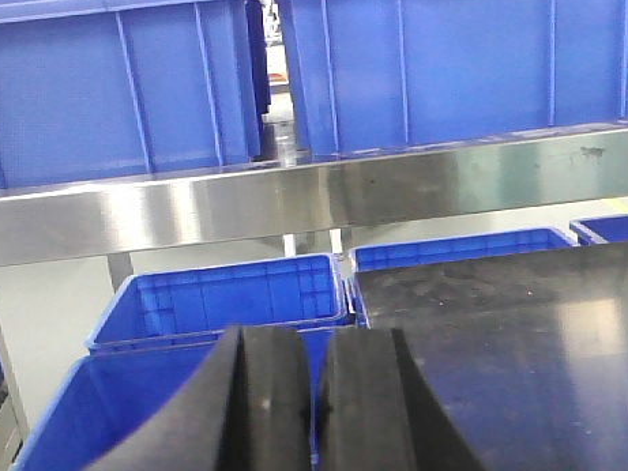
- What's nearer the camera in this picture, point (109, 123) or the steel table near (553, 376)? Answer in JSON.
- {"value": "steel table near (553, 376)"}
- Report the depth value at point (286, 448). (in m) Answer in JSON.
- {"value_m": 0.093}
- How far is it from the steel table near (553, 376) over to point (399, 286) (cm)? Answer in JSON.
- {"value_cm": 17.3}
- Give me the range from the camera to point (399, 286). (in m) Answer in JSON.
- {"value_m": 0.570}
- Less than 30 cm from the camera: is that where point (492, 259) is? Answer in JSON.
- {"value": false}
